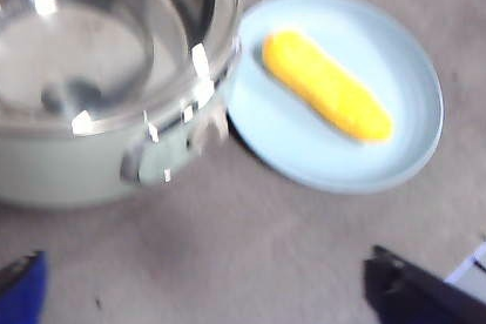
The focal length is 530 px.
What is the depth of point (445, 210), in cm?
45.6
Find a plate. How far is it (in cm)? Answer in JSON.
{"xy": [285, 133], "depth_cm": 45.6}
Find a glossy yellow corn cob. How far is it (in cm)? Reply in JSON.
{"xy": [314, 75], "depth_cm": 45.7}
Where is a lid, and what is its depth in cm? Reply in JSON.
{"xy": [35, 4], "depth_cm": 42.3}
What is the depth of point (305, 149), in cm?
45.2
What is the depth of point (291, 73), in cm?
45.9
